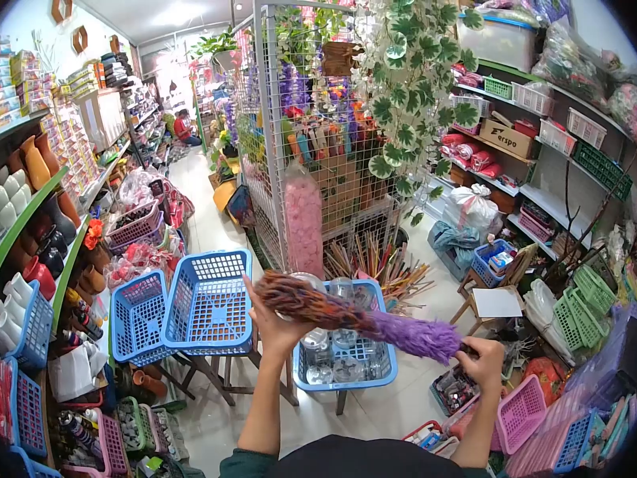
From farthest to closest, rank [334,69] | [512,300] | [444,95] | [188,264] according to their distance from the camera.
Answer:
[512,300], [188,264], [334,69], [444,95]

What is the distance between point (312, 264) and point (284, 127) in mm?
597

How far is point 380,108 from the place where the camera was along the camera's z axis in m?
0.60

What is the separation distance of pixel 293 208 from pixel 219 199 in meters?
1.72

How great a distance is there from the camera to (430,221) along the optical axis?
2.27 m

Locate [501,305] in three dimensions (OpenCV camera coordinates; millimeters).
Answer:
(1124, 404, 1139)

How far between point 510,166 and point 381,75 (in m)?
2.11

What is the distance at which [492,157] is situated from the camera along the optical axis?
186.1 cm

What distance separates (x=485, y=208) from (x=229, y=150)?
2362 millimetres

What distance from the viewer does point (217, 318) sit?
81.7 centimetres

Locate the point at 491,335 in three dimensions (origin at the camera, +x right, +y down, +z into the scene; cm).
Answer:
(117.2, 64.9, 124.8)

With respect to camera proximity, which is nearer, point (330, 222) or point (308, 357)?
point (308, 357)

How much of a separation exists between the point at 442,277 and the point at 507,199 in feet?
3.18

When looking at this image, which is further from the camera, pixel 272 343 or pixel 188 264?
pixel 188 264

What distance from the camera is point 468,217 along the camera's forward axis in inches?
71.29

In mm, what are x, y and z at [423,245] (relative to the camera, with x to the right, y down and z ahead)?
(978, 61, 2118)

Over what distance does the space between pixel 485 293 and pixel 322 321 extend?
1.33 metres

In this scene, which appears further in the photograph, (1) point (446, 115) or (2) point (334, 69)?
(2) point (334, 69)

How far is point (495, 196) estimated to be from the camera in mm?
1749

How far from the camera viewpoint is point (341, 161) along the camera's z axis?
1.06 m

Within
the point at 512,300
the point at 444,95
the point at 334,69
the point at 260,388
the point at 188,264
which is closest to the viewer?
the point at 260,388

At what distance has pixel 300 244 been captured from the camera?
1.03 meters

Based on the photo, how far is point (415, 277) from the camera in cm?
113.4
